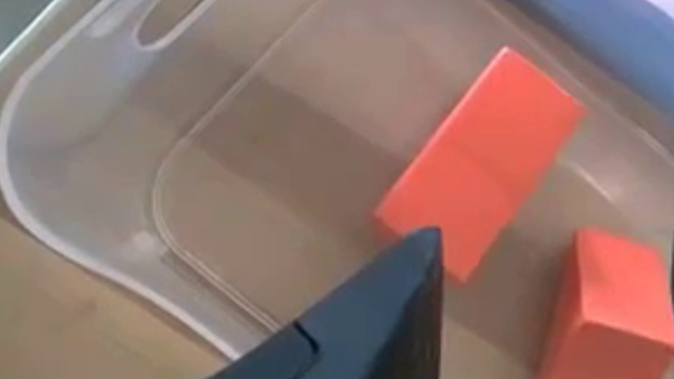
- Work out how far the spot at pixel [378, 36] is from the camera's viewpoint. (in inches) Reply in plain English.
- The depth of the spot at pixel [378, 36] is 9.3 inches.
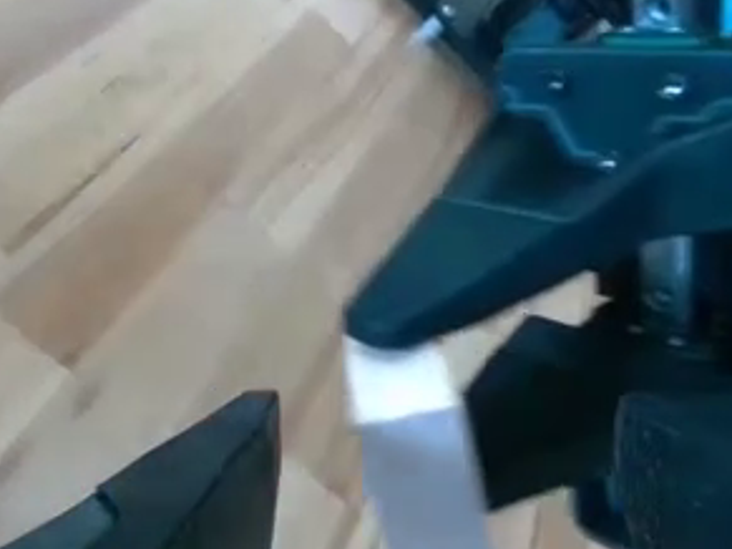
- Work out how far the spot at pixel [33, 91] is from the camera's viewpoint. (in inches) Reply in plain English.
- The depth of the spot at pixel [33, 91] is 13.9 inches.
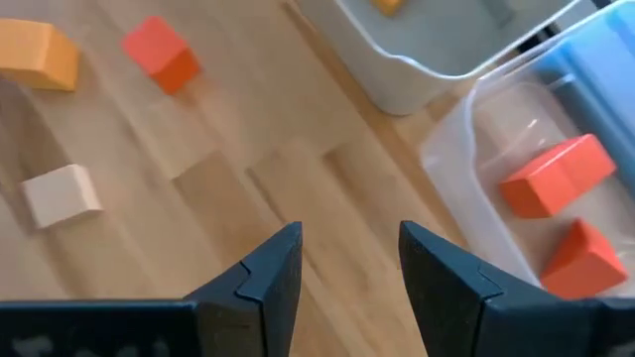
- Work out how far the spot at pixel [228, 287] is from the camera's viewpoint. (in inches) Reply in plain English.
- The depth of the spot at pixel [228, 287] is 2.5 inches.
